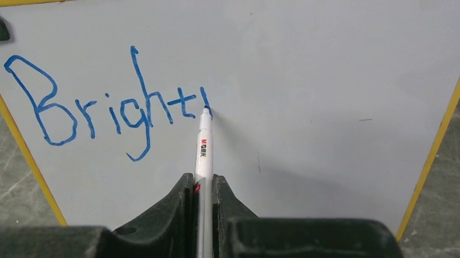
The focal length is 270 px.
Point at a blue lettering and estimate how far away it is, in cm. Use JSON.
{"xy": [39, 108], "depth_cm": 20.0}
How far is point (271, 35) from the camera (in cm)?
18.1
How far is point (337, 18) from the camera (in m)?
0.177
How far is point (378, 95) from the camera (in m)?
0.206
